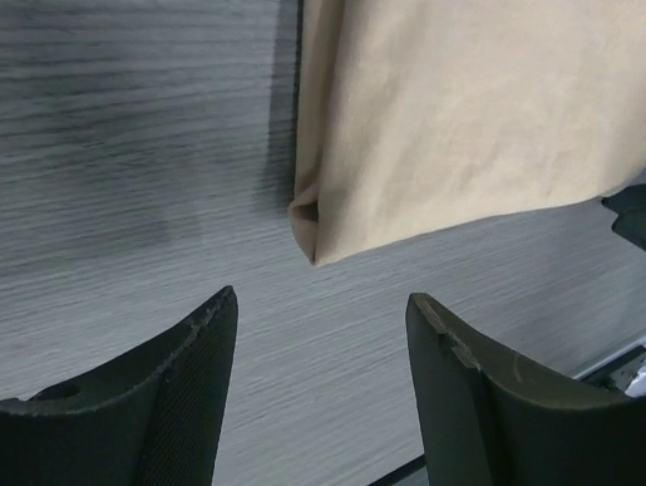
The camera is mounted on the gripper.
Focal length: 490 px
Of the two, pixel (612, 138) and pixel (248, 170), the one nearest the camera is pixel (248, 170).
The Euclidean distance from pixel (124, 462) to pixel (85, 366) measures 4.6 in.
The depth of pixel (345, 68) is 5.7 in.
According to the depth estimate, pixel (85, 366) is 6.6 in from the camera.
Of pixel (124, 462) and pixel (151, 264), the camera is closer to pixel (124, 462).
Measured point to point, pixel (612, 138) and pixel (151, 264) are 9.0 in apart.
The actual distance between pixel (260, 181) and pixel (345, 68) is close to 1.9 in.
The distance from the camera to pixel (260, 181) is 6.6 in.
